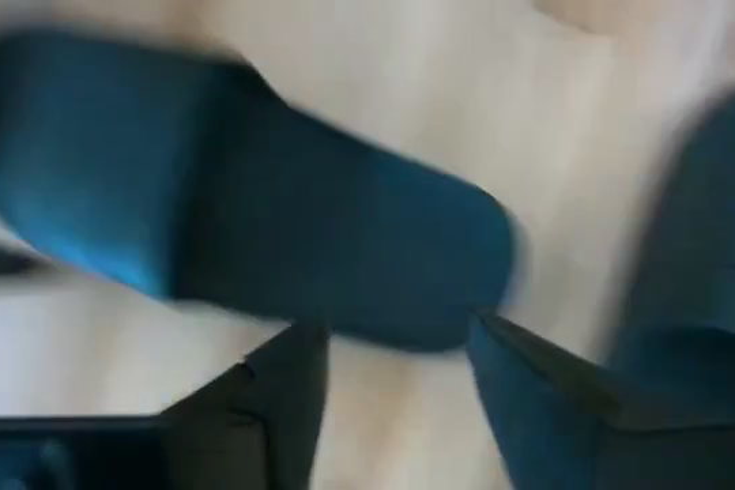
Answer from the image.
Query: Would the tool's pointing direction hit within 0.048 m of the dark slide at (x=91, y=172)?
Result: nope
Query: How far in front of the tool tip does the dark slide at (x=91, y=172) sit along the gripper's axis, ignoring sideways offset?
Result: 3.0 in from the fingertips.
